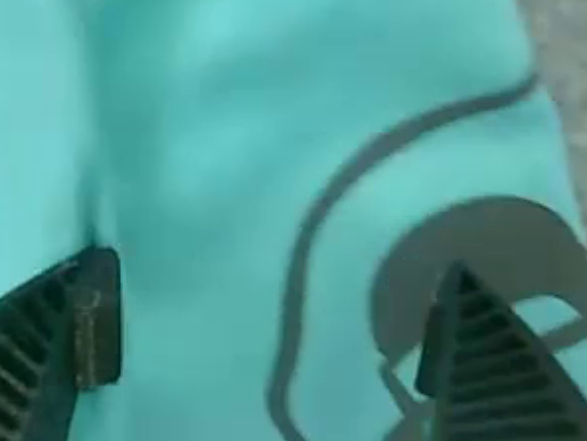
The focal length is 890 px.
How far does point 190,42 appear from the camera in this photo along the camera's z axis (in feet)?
0.403

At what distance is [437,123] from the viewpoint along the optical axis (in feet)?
0.448

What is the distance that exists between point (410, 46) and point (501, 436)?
58 mm

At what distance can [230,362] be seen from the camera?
0.475 ft

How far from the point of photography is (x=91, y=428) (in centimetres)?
14.4

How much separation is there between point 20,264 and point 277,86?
0.046 metres

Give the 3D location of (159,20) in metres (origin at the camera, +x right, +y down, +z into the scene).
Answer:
(-0.019, -0.028, 0.122)

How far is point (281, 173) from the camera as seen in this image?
134mm

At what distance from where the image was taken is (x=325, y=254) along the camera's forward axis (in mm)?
141

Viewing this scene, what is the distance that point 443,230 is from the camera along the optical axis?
0.142m

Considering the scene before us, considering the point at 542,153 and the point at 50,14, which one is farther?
the point at 542,153

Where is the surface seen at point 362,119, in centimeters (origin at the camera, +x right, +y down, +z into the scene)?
(1.0, -1.5, 13.4)

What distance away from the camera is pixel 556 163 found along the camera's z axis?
14.3 cm

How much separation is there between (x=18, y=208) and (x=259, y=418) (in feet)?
0.174

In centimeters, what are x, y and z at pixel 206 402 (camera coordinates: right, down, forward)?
(-1.4, 2.9, 14.7)

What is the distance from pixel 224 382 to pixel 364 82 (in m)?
0.053

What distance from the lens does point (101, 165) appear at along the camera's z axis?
5.00 inches

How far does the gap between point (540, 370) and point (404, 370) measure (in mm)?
44

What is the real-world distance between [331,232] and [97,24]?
0.156 feet
